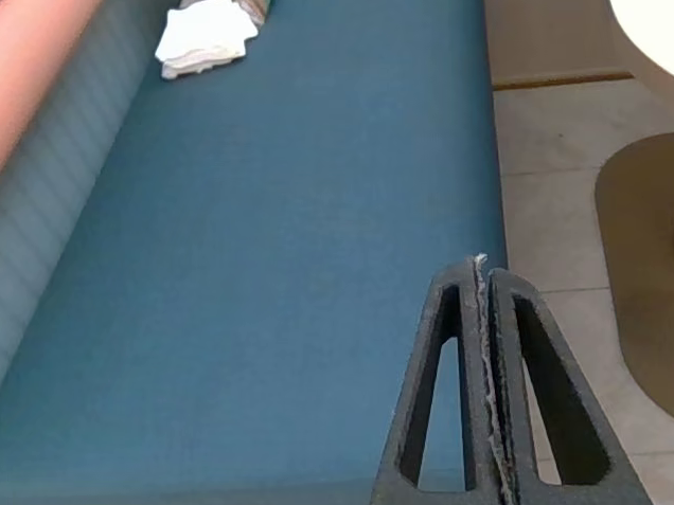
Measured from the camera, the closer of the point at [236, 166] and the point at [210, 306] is the point at [210, 306].
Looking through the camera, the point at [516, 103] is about 1600 mm away.
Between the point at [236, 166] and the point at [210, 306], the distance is 224 mm.
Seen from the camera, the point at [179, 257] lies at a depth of 789 mm.
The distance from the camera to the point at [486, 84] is 918 mm.
